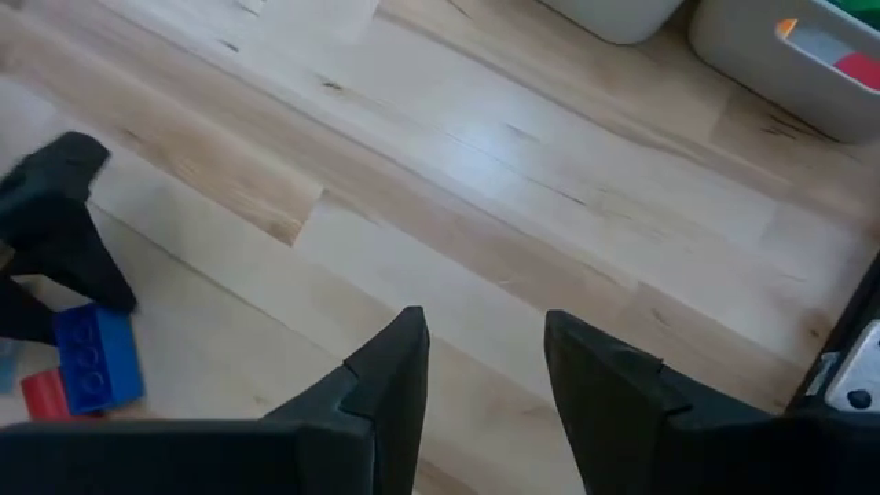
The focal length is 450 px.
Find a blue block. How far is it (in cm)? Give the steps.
Pixel: (92, 329)
Edge pixels: (87, 306), (108, 407)
Span in the image = √((108 − 87)² + (407 − 306)²) = 103 px
Real span ≈ 6.4 cm
Depth = focal length × real span ÷ span in the image = 450 × 6.4 ÷ 103 = 28.0 cm
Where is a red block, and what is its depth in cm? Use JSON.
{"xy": [41, 385], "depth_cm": 27.0}
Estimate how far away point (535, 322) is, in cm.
26.2
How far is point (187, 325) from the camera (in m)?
0.29
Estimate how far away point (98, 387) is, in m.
0.27
